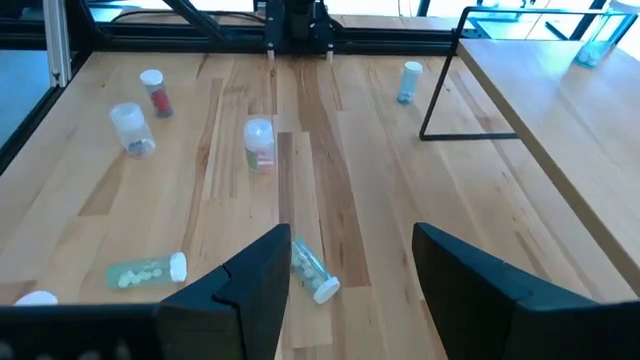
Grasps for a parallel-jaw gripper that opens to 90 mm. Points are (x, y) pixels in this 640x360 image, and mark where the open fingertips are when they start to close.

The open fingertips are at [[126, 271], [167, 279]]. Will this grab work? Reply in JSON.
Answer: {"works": false, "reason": "too_narrow"}

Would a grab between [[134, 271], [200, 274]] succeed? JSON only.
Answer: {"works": false, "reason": "finger_hits_object"}

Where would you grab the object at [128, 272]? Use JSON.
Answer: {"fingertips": [[144, 296], [149, 256]]}

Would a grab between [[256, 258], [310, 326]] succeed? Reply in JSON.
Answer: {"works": false, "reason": "misses"}

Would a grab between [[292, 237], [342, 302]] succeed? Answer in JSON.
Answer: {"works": true}

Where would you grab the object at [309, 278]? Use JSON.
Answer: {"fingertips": [[289, 306], [339, 256]]}

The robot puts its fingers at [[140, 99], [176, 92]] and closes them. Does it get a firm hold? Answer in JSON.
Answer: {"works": true}

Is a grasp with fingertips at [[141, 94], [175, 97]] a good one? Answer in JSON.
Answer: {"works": true}

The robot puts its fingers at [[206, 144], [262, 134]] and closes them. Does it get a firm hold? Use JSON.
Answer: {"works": false, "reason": "slips"}

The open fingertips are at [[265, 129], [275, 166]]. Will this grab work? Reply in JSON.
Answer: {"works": true}

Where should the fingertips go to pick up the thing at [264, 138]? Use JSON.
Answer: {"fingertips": [[237, 150], [282, 146]]}

